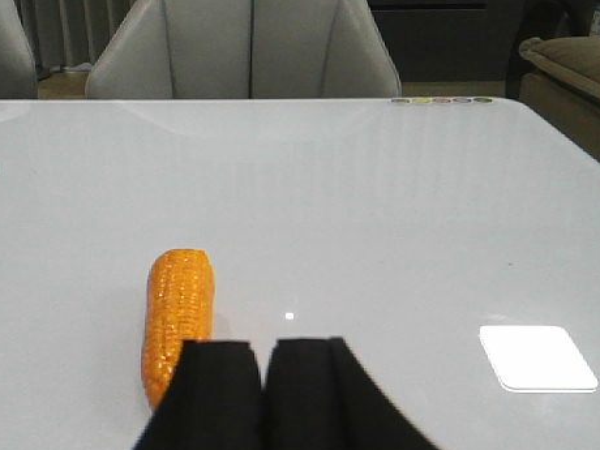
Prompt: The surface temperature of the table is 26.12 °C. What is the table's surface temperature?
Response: The table's surface temperature is 26.12 °C.

Prompt: Where along the depth axis is the spot at pixel <536, 42>, counting from the camera (centimeters)? Leave out the unit.
Response: 171.2

Prompt: I need to know: is the spot at pixel <471, 395> nearer the camera than the spot at pixel <492, 141> is? (yes/no)
Response: yes

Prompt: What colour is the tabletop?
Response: White or light grey

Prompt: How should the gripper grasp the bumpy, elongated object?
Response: Gently, across its narrow middle

Prompt: Tell me whether the spot at pixel <185, 360> is closer to the camera than the corn at <176, 317>. (yes/no)
Response: yes

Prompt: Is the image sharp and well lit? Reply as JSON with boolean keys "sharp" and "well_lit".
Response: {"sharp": false, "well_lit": true}

